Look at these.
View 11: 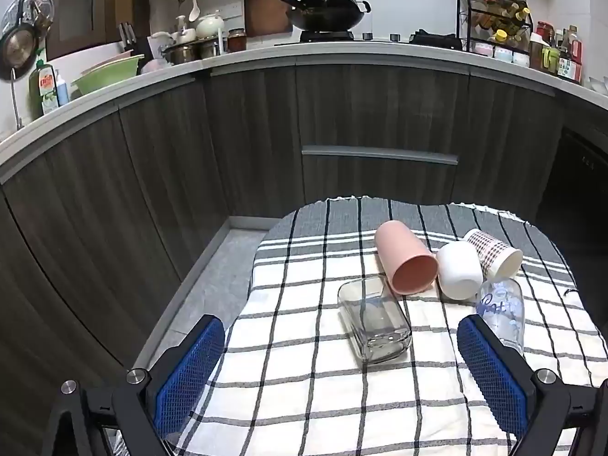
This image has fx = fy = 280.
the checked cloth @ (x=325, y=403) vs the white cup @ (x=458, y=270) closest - The checked cloth.
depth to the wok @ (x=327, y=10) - 82.0 centimetres.
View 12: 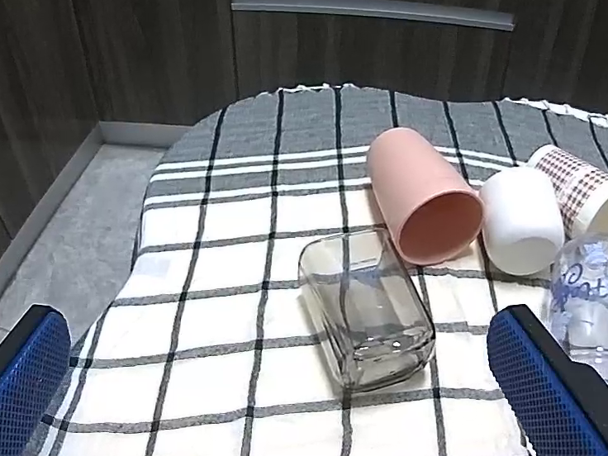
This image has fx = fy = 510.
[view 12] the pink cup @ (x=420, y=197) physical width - 6.9 centimetres.
